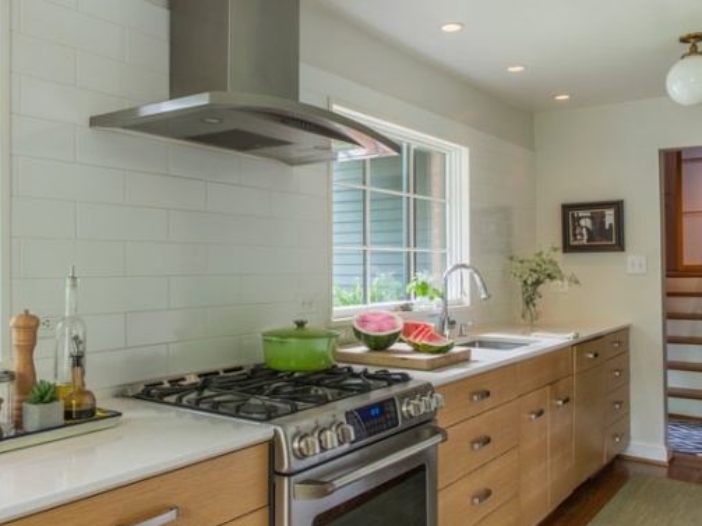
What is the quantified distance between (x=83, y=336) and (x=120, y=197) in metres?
0.49

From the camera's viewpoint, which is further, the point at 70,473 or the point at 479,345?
the point at 479,345

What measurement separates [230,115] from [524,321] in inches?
116

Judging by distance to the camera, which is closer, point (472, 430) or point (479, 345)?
point (472, 430)

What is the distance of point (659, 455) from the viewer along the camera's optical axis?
4101mm

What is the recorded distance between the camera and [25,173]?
1655mm

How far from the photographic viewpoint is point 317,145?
7.05 ft

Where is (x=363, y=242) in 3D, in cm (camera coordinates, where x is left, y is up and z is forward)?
(-6, 10, 313)

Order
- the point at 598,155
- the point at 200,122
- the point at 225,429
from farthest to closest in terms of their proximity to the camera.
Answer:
the point at 598,155 > the point at 200,122 > the point at 225,429

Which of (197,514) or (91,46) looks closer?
(197,514)

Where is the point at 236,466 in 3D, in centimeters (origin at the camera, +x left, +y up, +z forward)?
(24, -43, 140)

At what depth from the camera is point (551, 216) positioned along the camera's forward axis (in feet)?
15.0

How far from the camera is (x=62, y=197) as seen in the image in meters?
1.74

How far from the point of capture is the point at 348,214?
3069 mm

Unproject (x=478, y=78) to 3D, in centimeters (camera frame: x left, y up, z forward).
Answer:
(-71, 103, 369)

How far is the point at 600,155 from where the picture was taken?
439 cm

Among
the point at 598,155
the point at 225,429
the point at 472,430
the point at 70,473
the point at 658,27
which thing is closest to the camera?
the point at 70,473

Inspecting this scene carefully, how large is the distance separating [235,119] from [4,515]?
1.14 meters

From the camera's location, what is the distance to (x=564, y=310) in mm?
4507

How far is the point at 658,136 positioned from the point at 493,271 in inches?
54.1

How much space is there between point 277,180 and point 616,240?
2.71 meters

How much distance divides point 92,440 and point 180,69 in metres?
1.14

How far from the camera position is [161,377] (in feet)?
6.57
